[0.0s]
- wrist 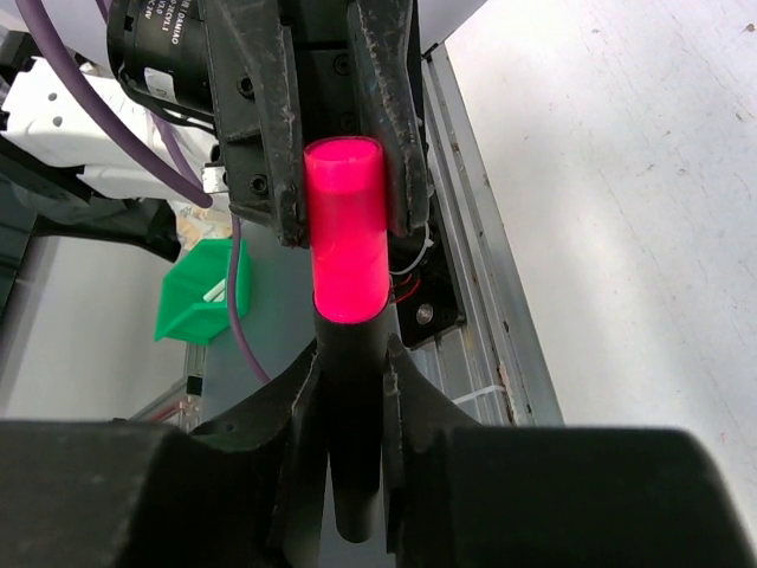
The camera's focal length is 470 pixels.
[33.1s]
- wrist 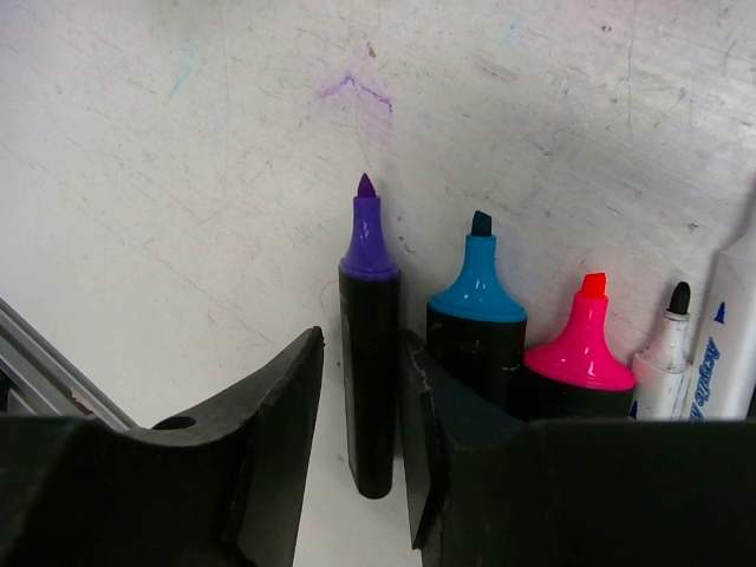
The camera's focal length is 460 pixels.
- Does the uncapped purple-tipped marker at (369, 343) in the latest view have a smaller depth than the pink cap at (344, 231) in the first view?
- No
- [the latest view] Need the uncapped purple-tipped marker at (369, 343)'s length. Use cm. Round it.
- Around 10 cm
